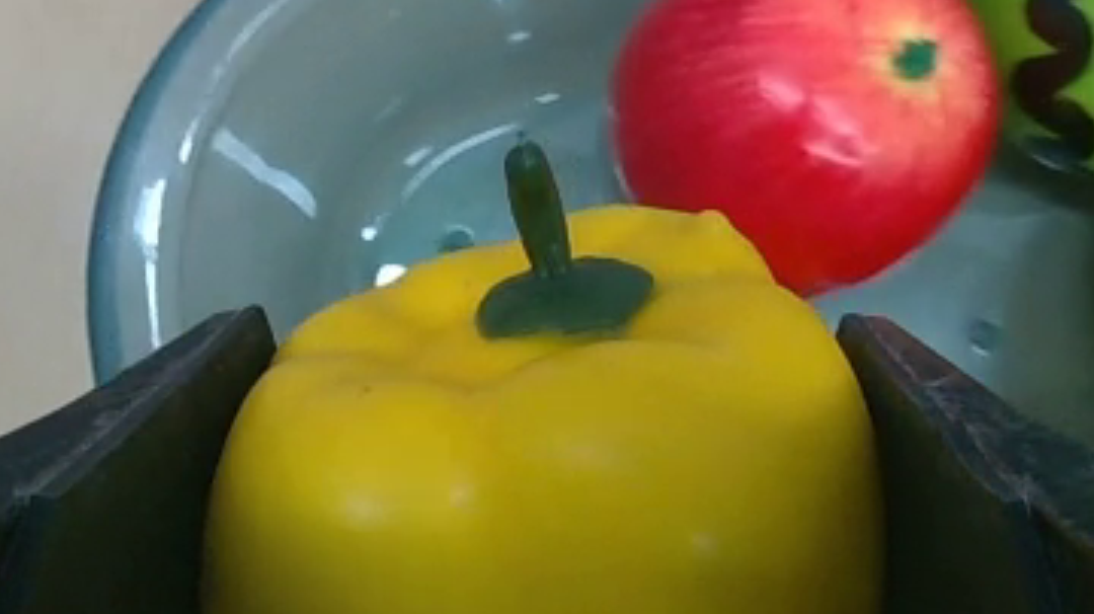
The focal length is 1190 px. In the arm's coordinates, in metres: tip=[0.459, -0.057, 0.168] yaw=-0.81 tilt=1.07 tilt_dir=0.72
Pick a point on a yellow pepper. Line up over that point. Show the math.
Yellow pepper: at (551, 527)
Going straight down, the gripper lands at: (557, 338)
Offset right in the picture: about -0.002 m
Offset up in the picture: about -0.019 m
Picture right, in the arm's axes = (cos(yaw), sin(yaw)) = (cos(-0.81), sin(-0.81)) = (0.689, -0.724)
Picture up, in the arm's axes = (-sin(yaw), cos(yaw)) = (0.724, 0.689)
Move = offset right * picture right + offset up * picture up = -0.002 * (0.689, -0.724) + (-0.019) * (0.724, 0.689) = (-0.015, -0.012) m
Target = tip + move = (0.459, -0.057) + (-0.015, -0.012) = (0.444, -0.069) m
Length of the move = sqrt((-0.015)^2 + (-0.012)^2) = 0.019 m
Already lined up (within 0.02 m)? 0.019 < 0.02, so yes
